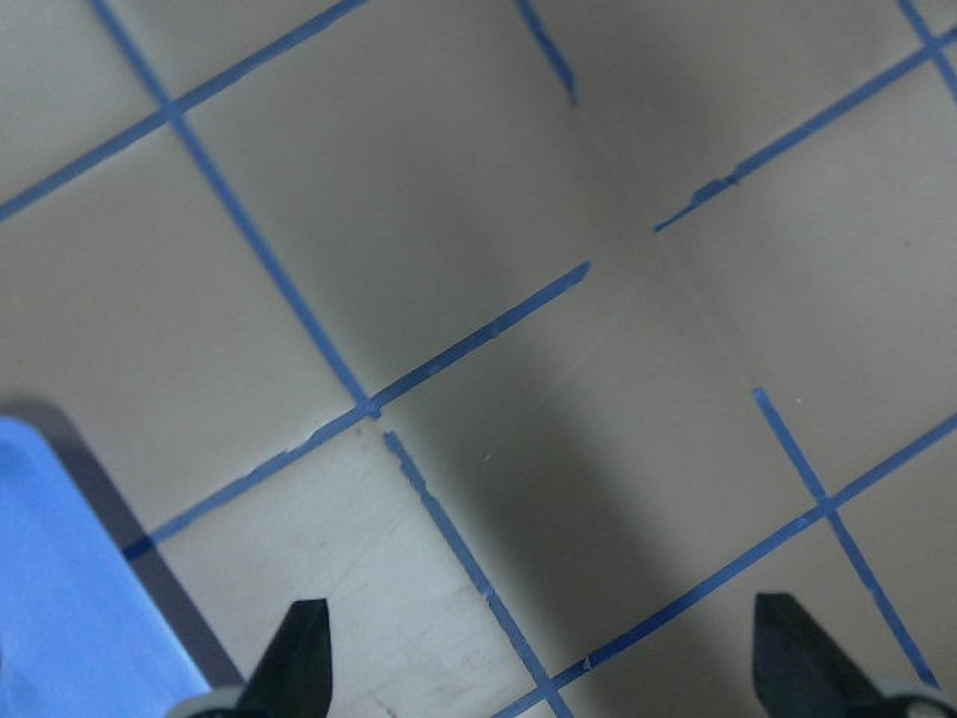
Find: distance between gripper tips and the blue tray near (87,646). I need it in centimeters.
43.4 cm
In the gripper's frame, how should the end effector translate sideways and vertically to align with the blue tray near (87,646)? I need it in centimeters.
left by 28.1 cm / down by 16.8 cm
